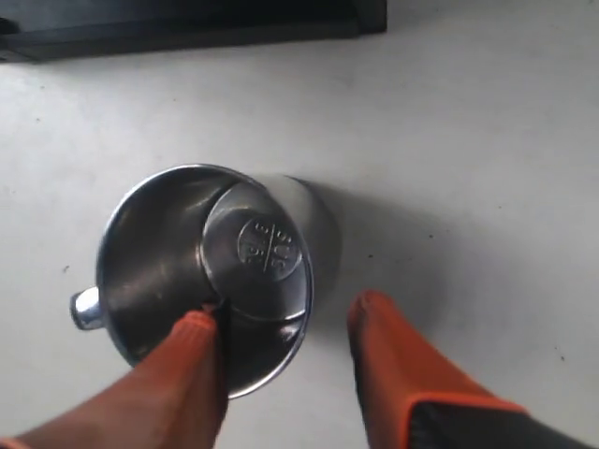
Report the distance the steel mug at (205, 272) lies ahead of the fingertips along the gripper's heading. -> 9.8 centimeters from the fingertips.
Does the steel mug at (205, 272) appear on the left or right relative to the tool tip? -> Left, as far as I can tell.
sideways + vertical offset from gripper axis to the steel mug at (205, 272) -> The gripper should go 4.4 centimeters left and 3.7 centimeters down.
